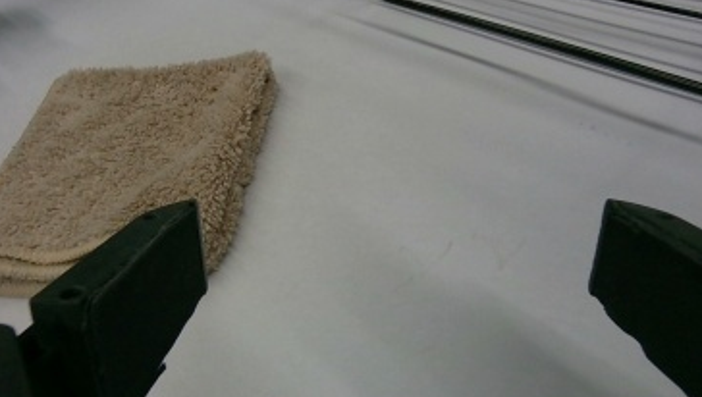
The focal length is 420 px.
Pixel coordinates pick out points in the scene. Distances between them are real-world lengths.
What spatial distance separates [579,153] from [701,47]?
0.286 ft

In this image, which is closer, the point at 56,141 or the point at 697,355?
the point at 697,355

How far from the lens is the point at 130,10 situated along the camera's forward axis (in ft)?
1.090

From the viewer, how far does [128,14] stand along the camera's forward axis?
329 mm

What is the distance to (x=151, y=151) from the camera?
0.191m

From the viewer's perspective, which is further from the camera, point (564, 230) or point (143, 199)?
point (143, 199)

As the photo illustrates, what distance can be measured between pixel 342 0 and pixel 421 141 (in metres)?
0.143

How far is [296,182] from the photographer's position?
0.608 ft

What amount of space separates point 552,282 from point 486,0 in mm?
178

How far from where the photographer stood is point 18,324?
167 millimetres

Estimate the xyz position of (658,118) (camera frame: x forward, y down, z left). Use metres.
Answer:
(0.166, -0.032, -0.125)

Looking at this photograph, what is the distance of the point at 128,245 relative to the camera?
71 millimetres

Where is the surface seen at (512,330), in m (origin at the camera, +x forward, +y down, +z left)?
(0.130, 0.041, -0.050)

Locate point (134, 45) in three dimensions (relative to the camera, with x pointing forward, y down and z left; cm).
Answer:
(29.4, -10.9, 15.3)

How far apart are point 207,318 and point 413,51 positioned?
167 mm

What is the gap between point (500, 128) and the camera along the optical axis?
0.180m

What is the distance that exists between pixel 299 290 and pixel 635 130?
0.146m

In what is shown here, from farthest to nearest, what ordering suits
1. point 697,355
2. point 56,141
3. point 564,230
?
1. point 56,141
2. point 564,230
3. point 697,355

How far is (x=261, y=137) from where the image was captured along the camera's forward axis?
204mm

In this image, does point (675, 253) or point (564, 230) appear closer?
point (675, 253)

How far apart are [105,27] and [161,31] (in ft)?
0.199

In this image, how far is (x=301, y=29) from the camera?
0.262m

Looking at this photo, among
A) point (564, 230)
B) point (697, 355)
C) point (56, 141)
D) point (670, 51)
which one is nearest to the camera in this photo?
point (697, 355)
